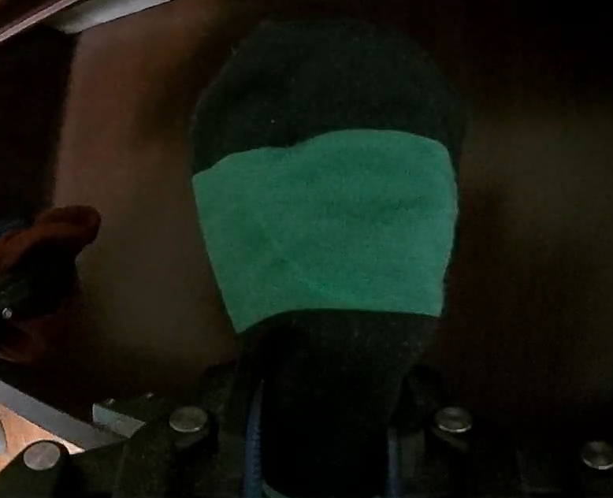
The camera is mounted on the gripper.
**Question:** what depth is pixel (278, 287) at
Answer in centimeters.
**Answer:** Roughly 8.1 centimeters.

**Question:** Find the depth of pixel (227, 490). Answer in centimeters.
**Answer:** Approximately 6.5 centimeters.

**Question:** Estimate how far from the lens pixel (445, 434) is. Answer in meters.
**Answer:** Pixel (445, 434) sits about 0.074 meters away.

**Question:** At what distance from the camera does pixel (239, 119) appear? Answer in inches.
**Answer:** I'd say 3.3 inches.

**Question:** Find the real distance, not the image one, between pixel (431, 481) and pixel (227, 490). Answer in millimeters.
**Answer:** My estimate is 31 millimeters.

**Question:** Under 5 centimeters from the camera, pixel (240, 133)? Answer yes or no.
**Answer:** no

